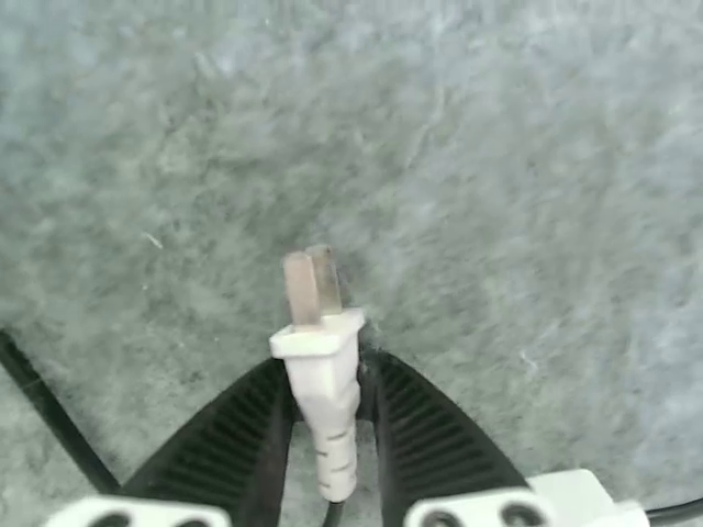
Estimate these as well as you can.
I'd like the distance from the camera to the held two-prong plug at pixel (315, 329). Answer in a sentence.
The estimated depth of the held two-prong plug at pixel (315, 329) from the camera is 0.104 metres.
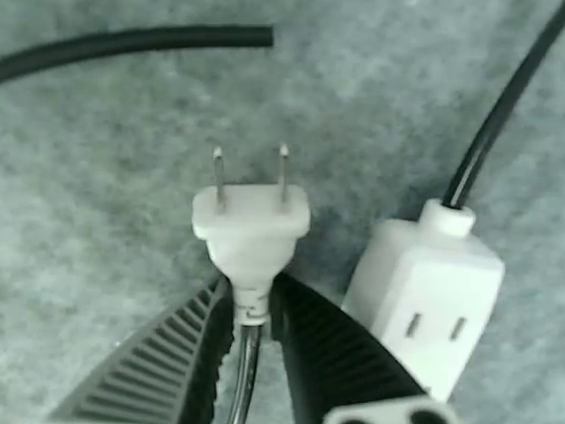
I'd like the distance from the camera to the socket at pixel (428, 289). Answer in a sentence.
The estimated depth of the socket at pixel (428, 289) from the camera is 0.118 metres.
